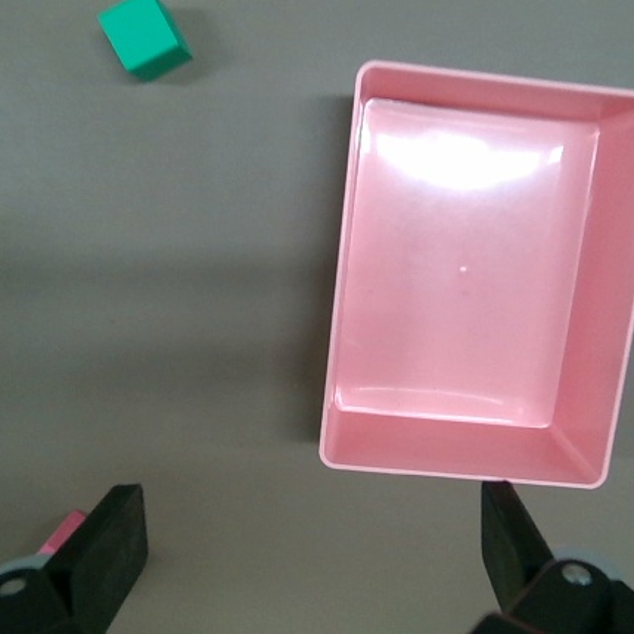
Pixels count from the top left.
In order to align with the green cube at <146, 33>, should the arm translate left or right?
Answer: left
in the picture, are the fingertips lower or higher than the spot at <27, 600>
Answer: higher
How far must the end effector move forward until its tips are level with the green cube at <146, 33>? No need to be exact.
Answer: approximately 0.32 m
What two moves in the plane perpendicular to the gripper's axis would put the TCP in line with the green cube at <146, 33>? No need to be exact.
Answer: 0.15 m left, then 0.23 m up
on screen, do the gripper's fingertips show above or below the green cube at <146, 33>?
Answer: below
